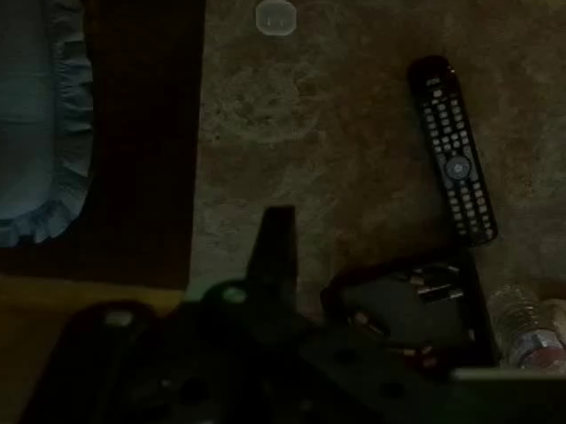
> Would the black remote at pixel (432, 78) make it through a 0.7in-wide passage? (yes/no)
no
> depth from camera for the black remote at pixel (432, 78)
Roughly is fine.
Its depth is about 64cm.
